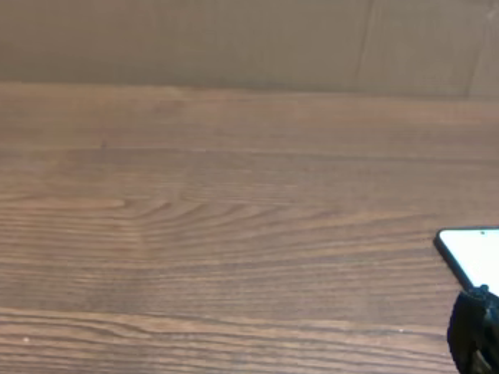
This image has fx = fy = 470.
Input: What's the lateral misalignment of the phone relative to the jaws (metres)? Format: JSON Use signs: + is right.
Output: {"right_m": 0.213}
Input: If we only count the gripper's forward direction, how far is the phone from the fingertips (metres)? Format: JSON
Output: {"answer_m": 0.200}
